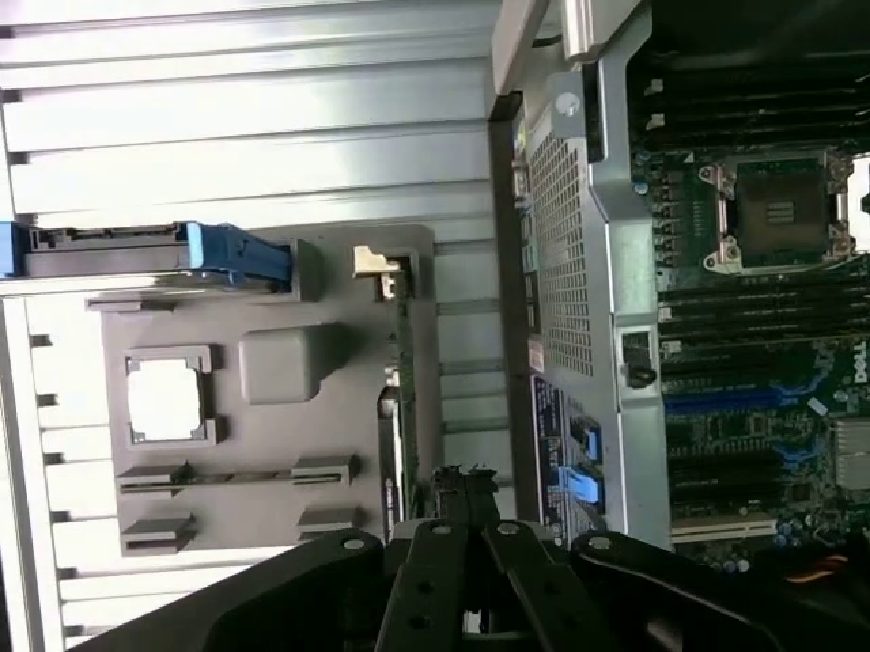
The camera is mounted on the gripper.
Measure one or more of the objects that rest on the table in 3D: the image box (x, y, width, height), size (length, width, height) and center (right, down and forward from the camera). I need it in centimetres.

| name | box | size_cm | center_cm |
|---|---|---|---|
| metal computer case | [525, 11, 144, 536] | [19.4, 3.8, 16.5] | [6.7, -2.3, 27.0] |

